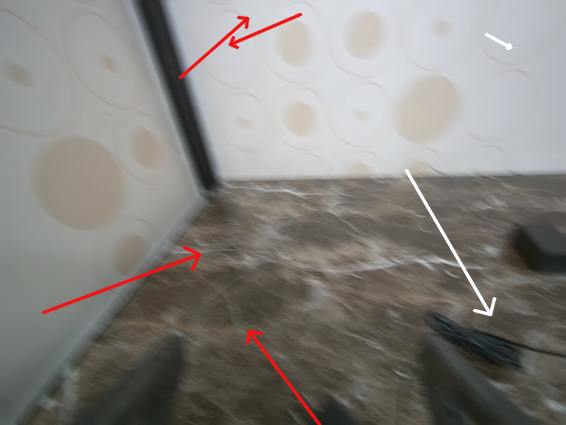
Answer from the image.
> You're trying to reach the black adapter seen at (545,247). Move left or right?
Right
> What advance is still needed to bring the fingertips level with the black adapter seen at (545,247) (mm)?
134 mm
